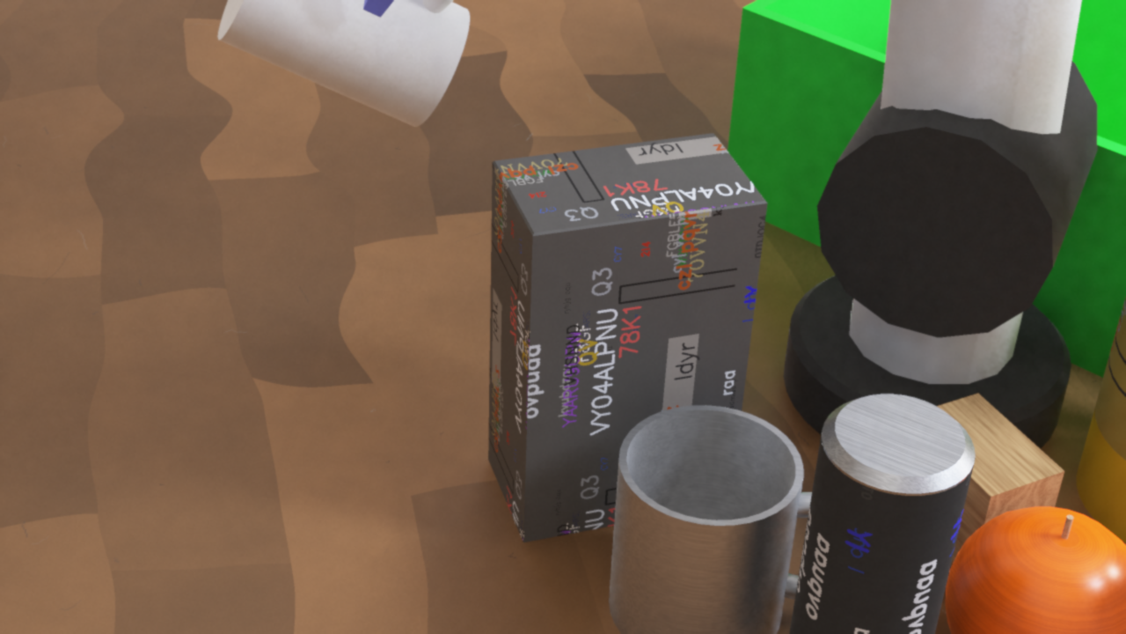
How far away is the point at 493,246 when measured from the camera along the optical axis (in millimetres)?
703

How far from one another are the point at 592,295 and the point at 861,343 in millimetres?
183

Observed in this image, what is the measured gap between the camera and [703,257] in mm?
670

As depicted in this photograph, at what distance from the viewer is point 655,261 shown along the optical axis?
0.664 metres

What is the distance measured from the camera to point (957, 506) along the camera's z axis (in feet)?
1.914

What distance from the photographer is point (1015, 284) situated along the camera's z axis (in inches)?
28.00

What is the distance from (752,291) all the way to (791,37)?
242mm

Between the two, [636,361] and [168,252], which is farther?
[168,252]

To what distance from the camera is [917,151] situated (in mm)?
698

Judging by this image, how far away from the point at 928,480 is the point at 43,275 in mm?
508

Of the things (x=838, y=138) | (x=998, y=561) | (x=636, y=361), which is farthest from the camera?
(x=838, y=138)

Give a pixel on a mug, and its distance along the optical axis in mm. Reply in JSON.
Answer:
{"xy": [702, 556], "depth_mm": 640}

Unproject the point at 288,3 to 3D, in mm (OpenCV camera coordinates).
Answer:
(-131, -149, 809)

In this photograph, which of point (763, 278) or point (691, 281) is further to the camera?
point (763, 278)

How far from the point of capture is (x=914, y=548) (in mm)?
584

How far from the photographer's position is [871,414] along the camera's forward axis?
0.596 meters

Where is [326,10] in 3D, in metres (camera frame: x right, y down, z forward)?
(-0.114, -0.147, 0.815)

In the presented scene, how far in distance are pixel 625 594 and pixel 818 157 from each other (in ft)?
1.056
